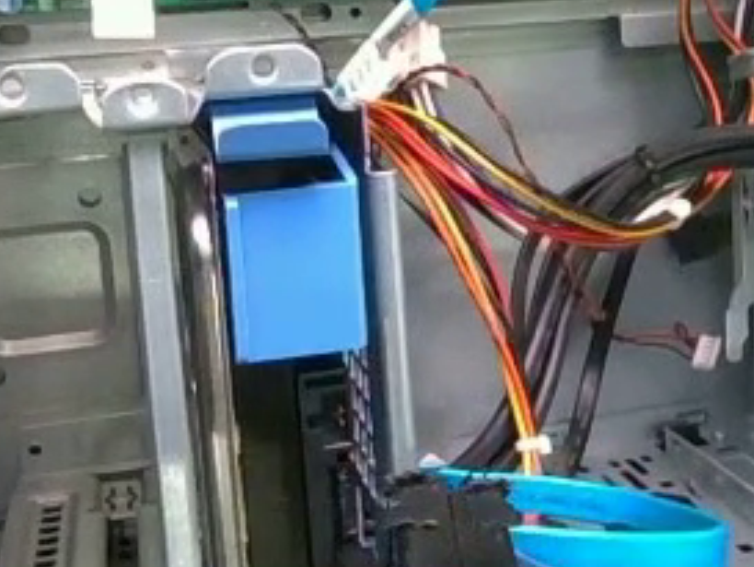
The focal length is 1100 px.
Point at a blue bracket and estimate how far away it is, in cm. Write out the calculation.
Position in the image: (288, 183)
Edge pixels: (278, 99), (305, 355)
Span in pixels = sqrt((305 - 278)^2 + (355 - 99)^2) = 257 px
Real span ≈ 4.0 cm
Distance from the camera = focal length * real span / span in pixels = 1100 * 4.0 / 257 = 17.1 cm
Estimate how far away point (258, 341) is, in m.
0.168
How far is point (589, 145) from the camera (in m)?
0.344
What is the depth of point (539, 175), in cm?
34.1
